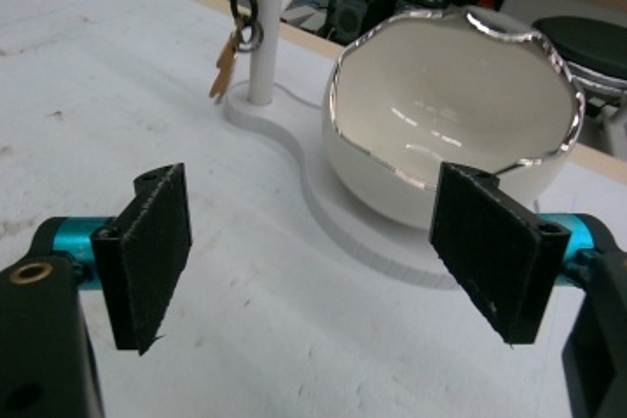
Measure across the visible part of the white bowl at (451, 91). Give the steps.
Physical size ≈ 13.2 cm
Edges: (325, 144), (570, 81)
Size in the image = sqrt((570 - 325)^2 + (144 - 81)^2) = 253 px
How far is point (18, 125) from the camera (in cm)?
28.4
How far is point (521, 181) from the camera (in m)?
0.177
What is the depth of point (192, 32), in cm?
41.5
